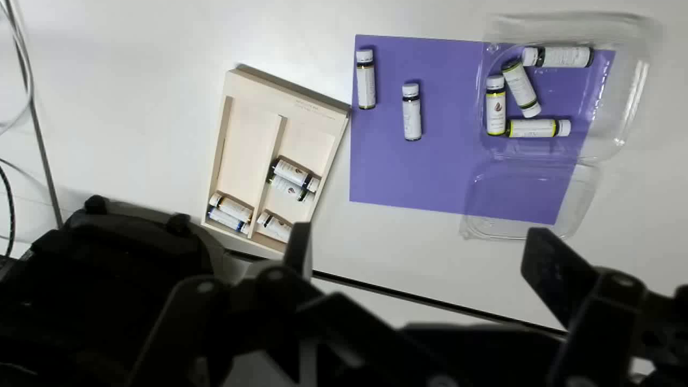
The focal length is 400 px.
<question>Distance from the surface at (103, 97) to the surface at (527, 212)? In inches, please. Digits only.</question>
<answer>27.4</answer>
<question>What's the depth of the purple sheet near (387, 172) in this frame? In inches, please. Digits only.</question>
<answer>24.4</answer>
